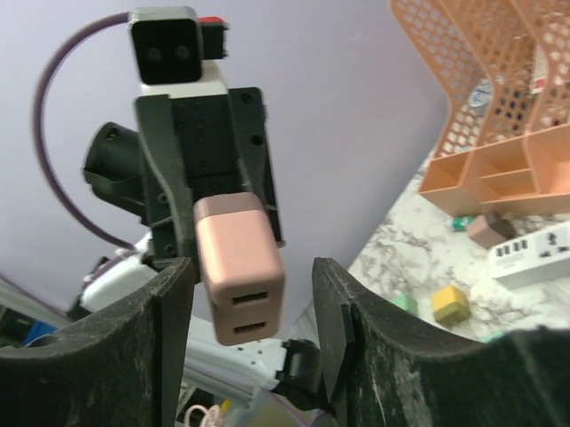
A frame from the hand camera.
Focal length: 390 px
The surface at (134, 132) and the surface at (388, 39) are 637 millimetres apart.
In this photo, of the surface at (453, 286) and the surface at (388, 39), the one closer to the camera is the surface at (453, 286).
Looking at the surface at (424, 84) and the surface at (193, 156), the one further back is the surface at (424, 84).
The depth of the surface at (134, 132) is 310 millimetres.
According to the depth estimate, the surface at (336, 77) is 778 millimetres from the camera.
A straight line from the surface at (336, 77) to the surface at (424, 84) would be 191 millimetres long.
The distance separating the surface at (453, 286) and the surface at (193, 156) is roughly 447 millimetres.
